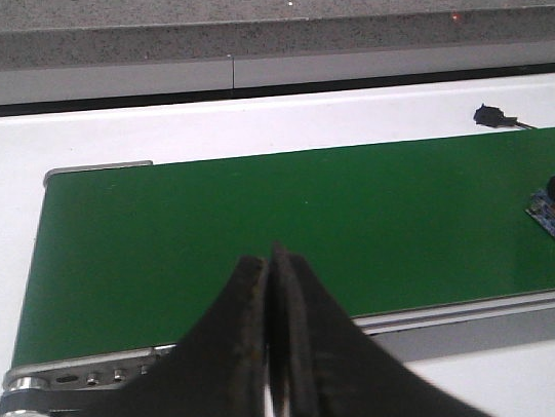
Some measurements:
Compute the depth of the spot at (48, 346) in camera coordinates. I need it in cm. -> Around 28.6 cm.
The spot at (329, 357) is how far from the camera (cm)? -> Estimated at 7.5 cm.
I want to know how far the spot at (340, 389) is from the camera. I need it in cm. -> 6.6 cm or so.
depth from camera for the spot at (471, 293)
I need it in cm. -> The spot at (471, 293) sits about 31.9 cm away.
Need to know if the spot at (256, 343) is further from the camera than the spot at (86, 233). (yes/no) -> No
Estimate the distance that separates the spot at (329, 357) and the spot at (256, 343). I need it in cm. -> It's about 1.2 cm.
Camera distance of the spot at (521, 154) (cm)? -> Roughly 40.6 cm.
